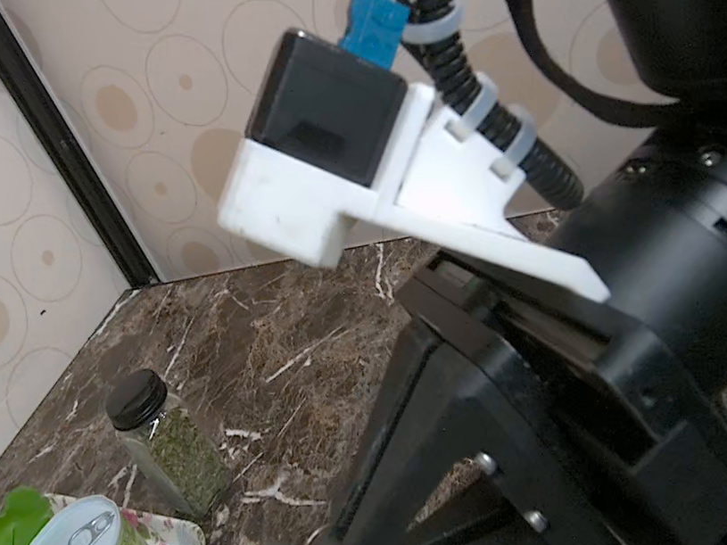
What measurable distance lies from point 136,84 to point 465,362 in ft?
2.140

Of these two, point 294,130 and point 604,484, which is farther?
point 604,484

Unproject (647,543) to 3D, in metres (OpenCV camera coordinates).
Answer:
(0.063, 0.057, 0.147)

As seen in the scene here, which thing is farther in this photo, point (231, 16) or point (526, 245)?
point (231, 16)

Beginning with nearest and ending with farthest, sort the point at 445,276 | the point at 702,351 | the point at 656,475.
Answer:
the point at 656,475, the point at 702,351, the point at 445,276

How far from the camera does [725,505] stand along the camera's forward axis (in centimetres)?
13.1

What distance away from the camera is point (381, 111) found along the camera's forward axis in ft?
0.436

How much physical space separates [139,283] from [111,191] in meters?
0.130

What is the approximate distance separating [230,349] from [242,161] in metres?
0.489

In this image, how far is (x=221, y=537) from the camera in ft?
1.404

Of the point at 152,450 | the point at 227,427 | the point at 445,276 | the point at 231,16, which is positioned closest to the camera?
the point at 445,276

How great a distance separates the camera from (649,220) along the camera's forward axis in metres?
0.159

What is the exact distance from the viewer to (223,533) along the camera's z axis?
429 mm

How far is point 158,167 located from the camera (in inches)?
29.47

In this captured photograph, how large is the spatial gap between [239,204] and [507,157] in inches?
2.79

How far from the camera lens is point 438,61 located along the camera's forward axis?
0.148m

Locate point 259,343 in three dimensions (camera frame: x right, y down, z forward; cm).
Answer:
(-10.6, 6.4, 58.5)

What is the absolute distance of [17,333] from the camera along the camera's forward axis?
0.675 metres

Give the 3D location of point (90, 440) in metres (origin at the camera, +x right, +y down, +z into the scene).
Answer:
(-0.268, 0.152, 0.567)

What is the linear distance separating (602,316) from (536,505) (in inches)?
2.06

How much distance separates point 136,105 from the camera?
699 mm

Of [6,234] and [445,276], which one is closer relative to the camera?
[445,276]

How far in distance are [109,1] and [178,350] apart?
372 mm
